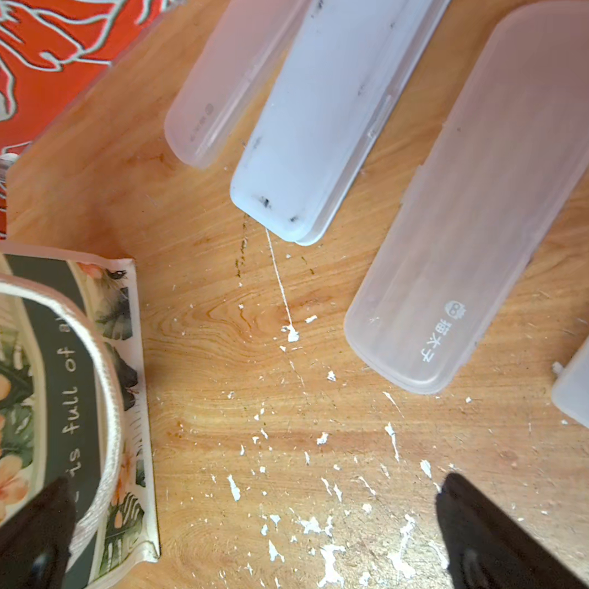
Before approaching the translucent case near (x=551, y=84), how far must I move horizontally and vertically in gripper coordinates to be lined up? Go 15.5 centimetres right and 8.9 centimetres up.
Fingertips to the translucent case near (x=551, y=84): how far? Around 23.9 centimetres, I'd say.
